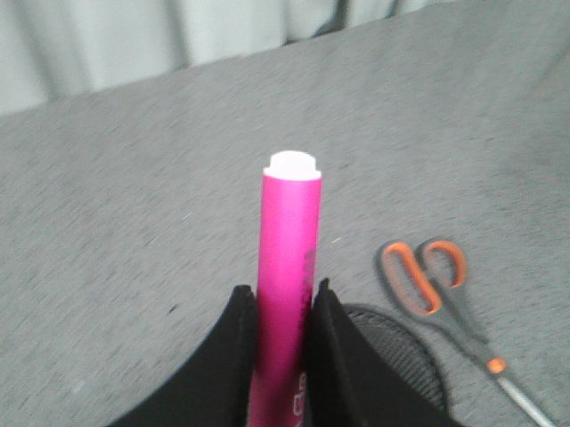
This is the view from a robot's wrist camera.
distance from camera to point [61, 270]? In m, please. Answer: 0.343 meters
How much farther than point [289, 337] is point [354, 277] from the camera? In m, please. Answer: 0.262 meters
Tell me the distance from the camera to point [21, 186]. In m, please. Answer: 0.389 meters
Depth estimate for point [55, 165], please. In m, please. Answer: 0.407 meters
Can you tell me which is farther away, point [12, 15] or point [207, 19]? Answer: point [207, 19]
What is the direct line distance between point [12, 15] and point [55, 165]? In m, please. Answer: 0.135 meters
